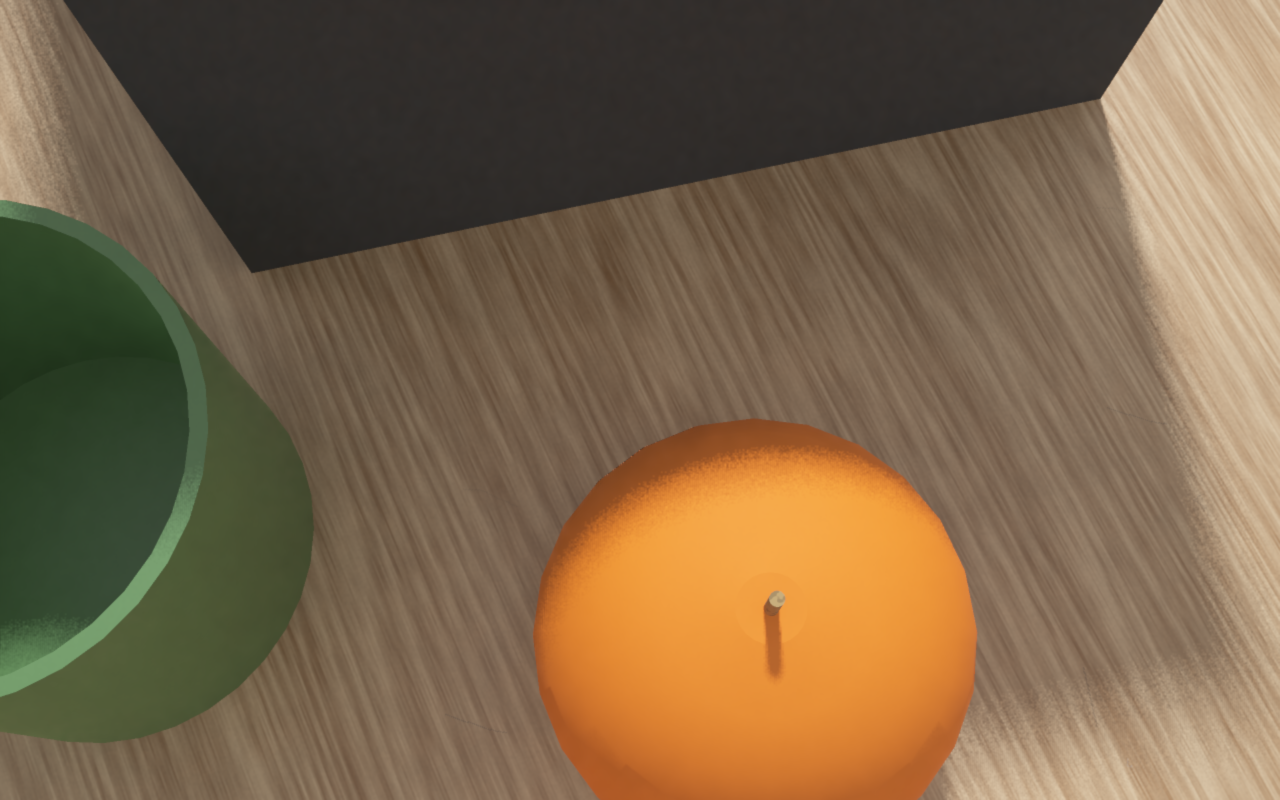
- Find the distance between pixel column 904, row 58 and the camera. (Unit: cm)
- 30.0 centimetres
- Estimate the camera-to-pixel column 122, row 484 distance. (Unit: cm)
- 31.1 centimetres
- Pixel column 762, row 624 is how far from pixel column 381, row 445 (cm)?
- 11.7 centimetres
